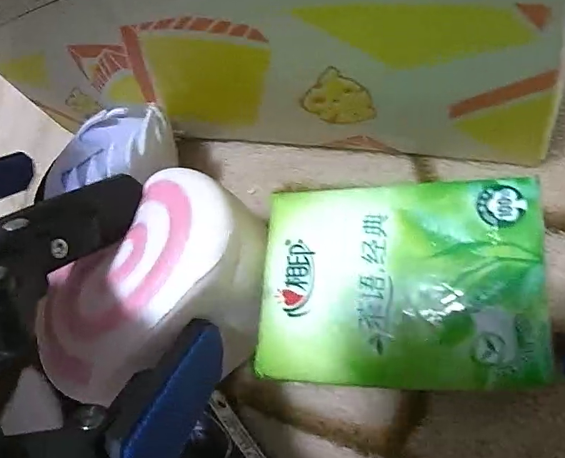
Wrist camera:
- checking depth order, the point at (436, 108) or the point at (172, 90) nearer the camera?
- The closer one is the point at (436, 108).
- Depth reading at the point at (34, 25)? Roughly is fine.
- It's about 0.13 m away.
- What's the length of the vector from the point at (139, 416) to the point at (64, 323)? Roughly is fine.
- About 0.05 m.
